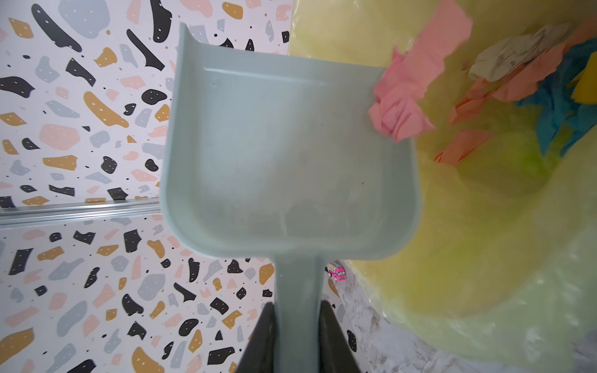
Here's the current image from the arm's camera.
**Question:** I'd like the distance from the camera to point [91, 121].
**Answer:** 16 in

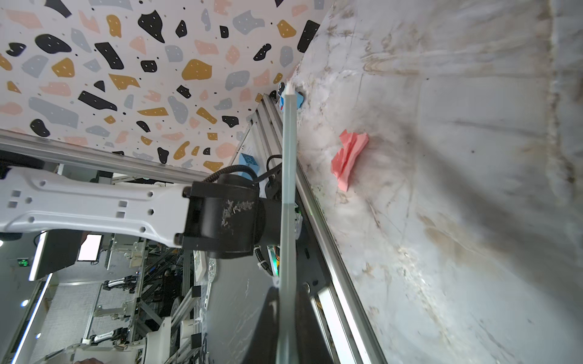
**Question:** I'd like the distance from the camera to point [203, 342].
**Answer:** 21 in

